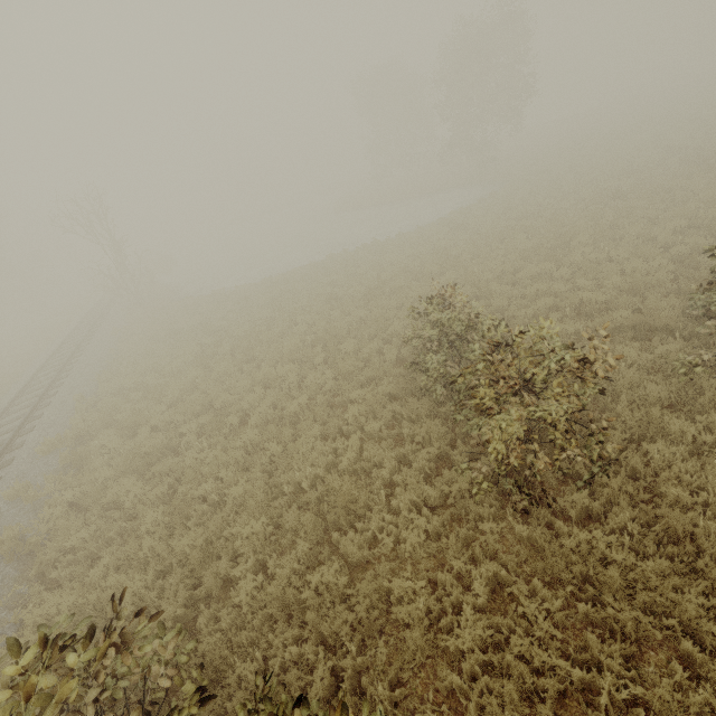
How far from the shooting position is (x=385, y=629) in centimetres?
491

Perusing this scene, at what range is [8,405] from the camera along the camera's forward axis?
15133mm

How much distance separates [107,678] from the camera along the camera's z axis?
3674mm

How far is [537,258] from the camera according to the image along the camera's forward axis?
1299 cm

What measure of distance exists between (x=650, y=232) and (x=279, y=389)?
534 inches

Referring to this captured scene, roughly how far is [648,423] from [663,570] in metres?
3.03

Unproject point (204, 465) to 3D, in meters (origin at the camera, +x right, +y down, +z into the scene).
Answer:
(-3.59, 2.52, 8.36)

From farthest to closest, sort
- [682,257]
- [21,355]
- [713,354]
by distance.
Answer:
[21,355]
[682,257]
[713,354]

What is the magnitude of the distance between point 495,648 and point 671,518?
273 centimetres

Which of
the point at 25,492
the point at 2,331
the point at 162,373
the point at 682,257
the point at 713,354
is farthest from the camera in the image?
the point at 2,331

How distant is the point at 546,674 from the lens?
3.92m

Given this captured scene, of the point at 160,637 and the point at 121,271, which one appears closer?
the point at 160,637

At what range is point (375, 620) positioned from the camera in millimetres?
5035

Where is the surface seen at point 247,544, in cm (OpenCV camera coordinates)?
(-195, 330, 634)

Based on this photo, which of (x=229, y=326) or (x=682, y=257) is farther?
(x=229, y=326)

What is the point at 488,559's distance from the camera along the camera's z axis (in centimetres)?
480

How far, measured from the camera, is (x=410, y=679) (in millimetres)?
4289

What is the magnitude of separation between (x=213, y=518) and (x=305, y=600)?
249cm

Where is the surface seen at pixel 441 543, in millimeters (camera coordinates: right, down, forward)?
(1310, 2909, 5625)

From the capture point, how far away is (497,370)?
5391 mm
